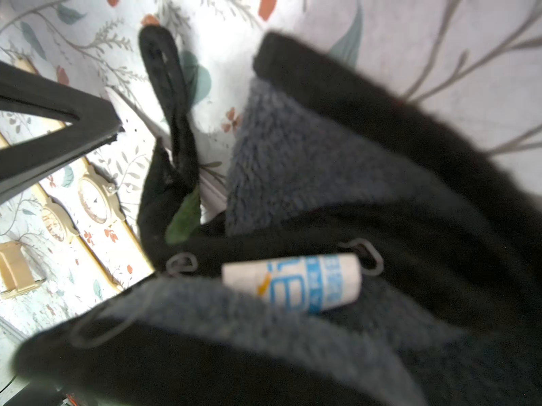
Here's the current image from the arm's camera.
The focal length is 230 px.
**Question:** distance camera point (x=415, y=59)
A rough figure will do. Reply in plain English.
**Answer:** Seen from the camera, point (x=415, y=59) lies at a depth of 6 centimeters.

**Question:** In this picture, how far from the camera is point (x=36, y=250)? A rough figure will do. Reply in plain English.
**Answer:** Along the camera's viewing axis, point (x=36, y=250) is 25 centimeters out.

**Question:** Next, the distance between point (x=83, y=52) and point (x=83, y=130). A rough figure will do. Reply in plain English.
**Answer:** Going straight from point (x=83, y=52) to point (x=83, y=130) covers 4 centimeters.

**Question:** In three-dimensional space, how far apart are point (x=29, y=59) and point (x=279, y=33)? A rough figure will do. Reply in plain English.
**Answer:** A straight line from point (x=29, y=59) to point (x=279, y=33) would be 16 centimeters long.

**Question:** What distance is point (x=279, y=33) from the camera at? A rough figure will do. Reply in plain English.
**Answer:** In this image, the depth of point (x=279, y=33) is roughly 7 centimeters.

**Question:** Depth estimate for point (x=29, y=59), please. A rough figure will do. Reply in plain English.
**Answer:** The distance between the camera and point (x=29, y=59) comes out to 13 centimeters.

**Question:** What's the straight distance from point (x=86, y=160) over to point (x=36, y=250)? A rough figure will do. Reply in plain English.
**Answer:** As the crow flies, point (x=86, y=160) to point (x=36, y=250) is 19 centimeters.

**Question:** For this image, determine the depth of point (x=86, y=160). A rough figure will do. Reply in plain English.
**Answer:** The depth of point (x=86, y=160) is 14 centimeters.

